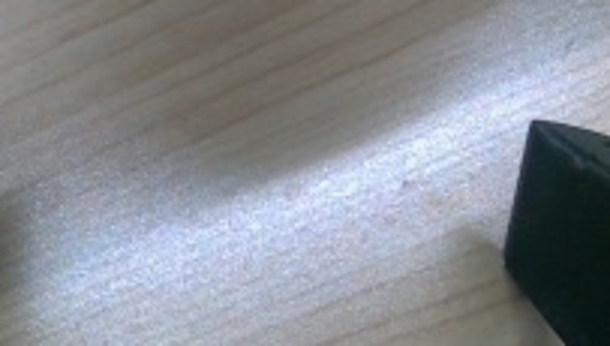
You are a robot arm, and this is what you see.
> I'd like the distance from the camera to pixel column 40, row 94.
That's 109mm.
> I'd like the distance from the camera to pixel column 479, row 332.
That's 103mm.
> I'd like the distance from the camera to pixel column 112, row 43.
That's 116mm.
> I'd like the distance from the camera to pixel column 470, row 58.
That's 124mm.
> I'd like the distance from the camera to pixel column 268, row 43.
That's 120mm.
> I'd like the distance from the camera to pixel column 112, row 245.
That's 100mm.
